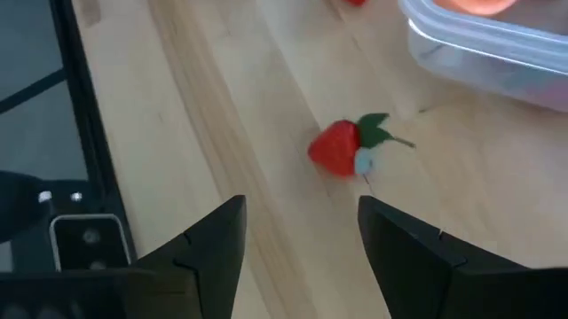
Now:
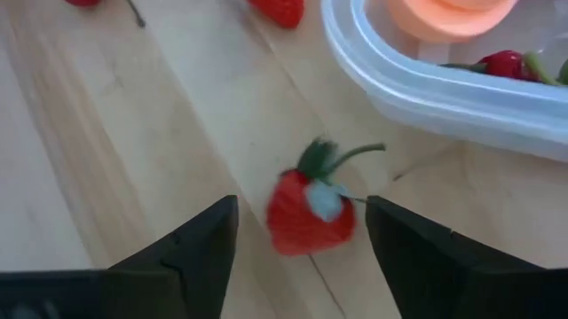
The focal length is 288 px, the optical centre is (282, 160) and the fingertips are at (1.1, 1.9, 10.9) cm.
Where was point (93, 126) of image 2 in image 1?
[209, 62]
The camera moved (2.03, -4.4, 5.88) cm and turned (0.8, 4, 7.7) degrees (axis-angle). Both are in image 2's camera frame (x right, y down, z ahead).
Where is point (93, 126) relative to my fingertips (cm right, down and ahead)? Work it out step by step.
In image 1: (209, 62)
Lens distortion: small
With the camera's turn undone = (209, 62) rotated by (-0.8, -4, -7.7) degrees = (175, 77)
Shift in x = 175 - 93 = 82 px
Pixels from centre = 175 - 282 = -107 px
Depth = (focal length * move right - pixels from centre * move ahead) / shift = (288 * 2.03 - (-107) * 5.88) / 82 = (584.64 - (-629.16)) / 82 = 1213.8 / 82 = 14.8 cm
Right of the camera = (x - centre x) * depth / focal length = (93 - 282) * 14.8 / 288 = -9.7 cm
Down from the camera = (y - centre y) * depth / focal length = (126 - 160) * 14.8 / 288 = -1.7 cm
From the fingertips = (right, down, depth) - fingertips = (-9.7, -1.7, 14.8) - (1.1, 1.9, 10.9) = (-10.8, -3.6, 3.9) cm
Would the fingertips close on that exact spot? no
